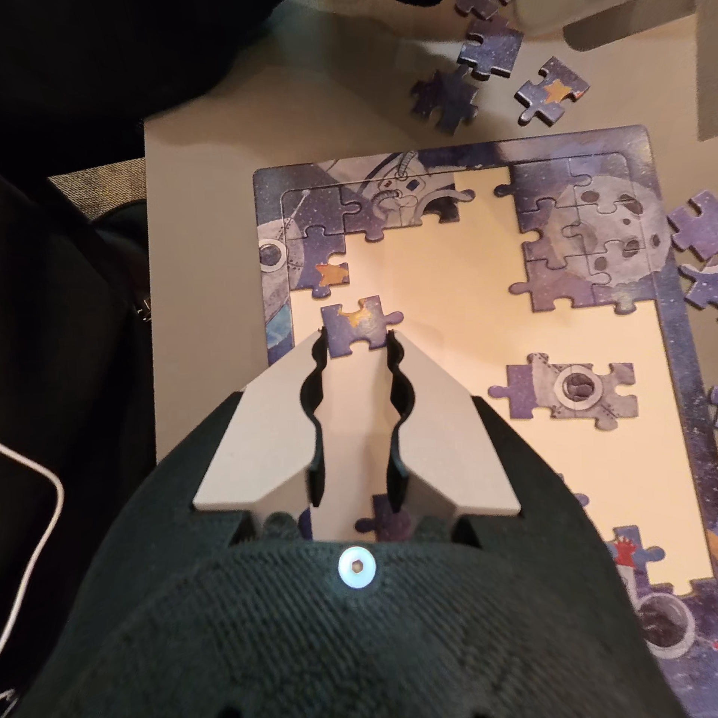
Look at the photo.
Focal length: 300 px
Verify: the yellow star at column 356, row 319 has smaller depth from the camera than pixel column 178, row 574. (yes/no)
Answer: No
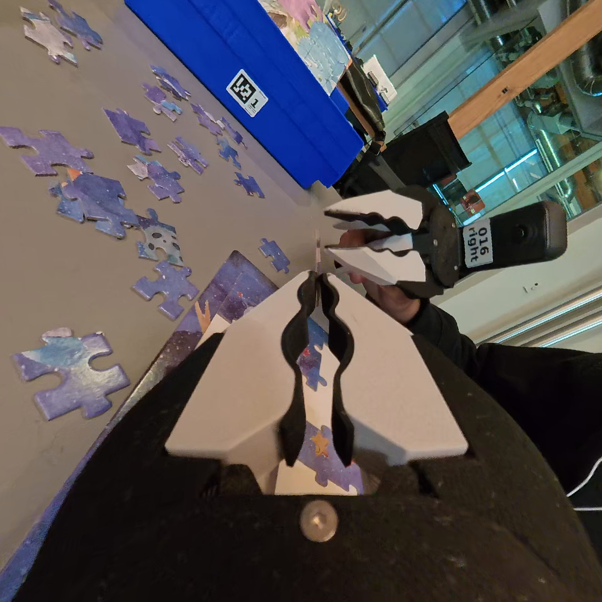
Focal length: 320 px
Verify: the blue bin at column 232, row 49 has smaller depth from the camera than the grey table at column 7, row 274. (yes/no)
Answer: No
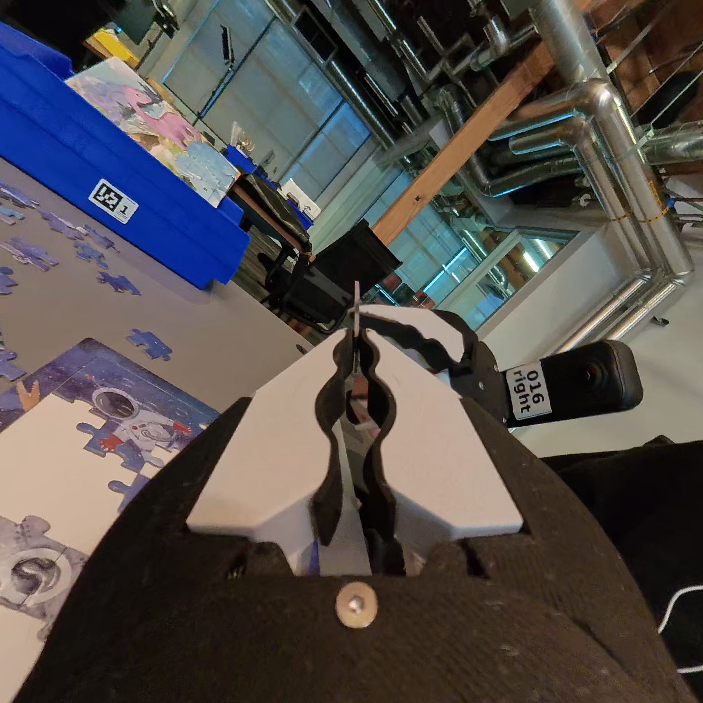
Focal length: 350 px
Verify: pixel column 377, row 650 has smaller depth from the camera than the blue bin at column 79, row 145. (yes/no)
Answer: Yes
